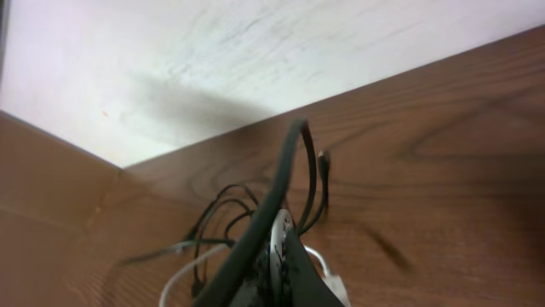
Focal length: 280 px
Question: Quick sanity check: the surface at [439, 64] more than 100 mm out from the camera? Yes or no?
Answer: Yes

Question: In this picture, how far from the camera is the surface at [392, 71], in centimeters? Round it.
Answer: Approximately 31 cm

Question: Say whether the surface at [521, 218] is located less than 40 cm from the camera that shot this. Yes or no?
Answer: Yes

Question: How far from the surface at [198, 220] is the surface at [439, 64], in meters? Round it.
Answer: Approximately 0.38 m

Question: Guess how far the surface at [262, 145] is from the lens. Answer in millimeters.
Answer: Approximately 427 mm

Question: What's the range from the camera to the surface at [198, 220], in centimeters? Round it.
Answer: Approximately 44 cm

